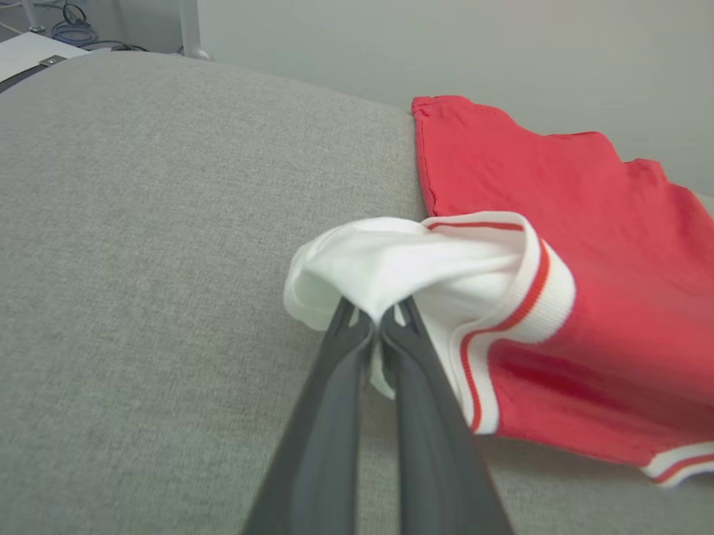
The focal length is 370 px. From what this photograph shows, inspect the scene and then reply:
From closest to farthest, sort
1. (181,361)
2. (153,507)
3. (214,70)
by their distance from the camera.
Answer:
1. (153,507)
2. (181,361)
3. (214,70)

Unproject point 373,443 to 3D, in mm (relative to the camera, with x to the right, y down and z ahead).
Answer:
(8, 79, 165)

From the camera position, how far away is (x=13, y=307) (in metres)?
0.170

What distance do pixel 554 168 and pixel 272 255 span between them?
263 millimetres

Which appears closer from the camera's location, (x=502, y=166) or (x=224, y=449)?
(x=224, y=449)

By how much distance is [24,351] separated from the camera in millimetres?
160

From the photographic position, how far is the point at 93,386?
15.9cm

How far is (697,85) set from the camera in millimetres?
509

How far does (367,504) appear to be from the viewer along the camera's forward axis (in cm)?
15.5

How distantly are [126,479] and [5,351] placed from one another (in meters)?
0.082

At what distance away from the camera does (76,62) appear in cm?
32.1

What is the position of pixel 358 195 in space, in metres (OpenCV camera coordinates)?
(0.001, -0.053, 0.259)

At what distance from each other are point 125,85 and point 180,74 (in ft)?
0.162

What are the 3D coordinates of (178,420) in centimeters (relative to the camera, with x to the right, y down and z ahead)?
(-7.7, 6.6, 15.8)

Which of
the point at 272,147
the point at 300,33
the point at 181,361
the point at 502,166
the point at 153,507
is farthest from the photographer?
the point at 300,33

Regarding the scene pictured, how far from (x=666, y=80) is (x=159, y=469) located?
74.9 cm

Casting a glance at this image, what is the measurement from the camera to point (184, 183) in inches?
9.26

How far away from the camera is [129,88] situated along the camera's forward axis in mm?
295

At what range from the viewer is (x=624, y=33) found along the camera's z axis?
18.60 inches

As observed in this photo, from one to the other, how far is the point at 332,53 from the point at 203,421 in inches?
22.11

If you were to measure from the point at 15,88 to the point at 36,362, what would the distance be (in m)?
0.267

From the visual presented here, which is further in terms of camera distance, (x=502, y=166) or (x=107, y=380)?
(x=502, y=166)

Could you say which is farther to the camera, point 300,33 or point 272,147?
point 300,33
